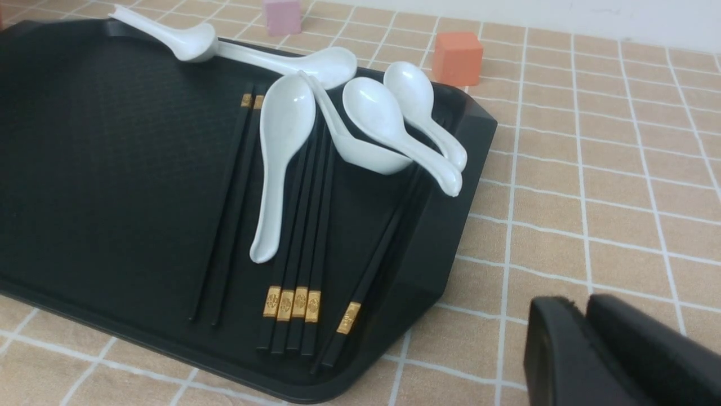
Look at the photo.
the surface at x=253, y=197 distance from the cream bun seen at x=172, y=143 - No cream bun visible
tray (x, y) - x=112, y=141
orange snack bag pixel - No orange snack bag visible
